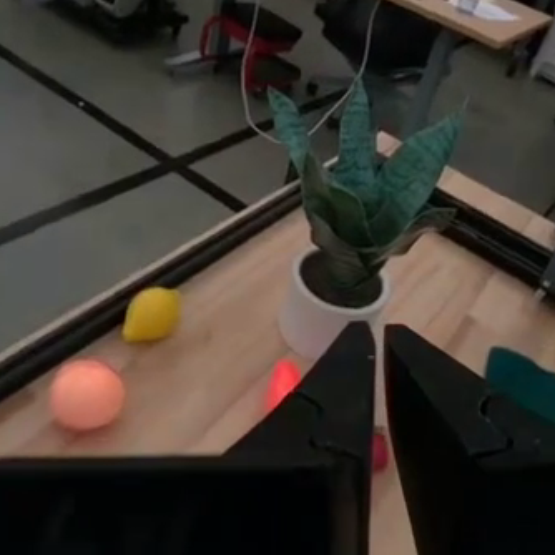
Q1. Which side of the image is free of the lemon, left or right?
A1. right

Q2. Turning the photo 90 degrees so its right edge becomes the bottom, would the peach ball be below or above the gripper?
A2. above

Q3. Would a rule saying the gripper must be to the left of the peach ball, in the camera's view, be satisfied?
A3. no

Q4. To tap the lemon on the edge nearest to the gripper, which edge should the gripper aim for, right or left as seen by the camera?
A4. right

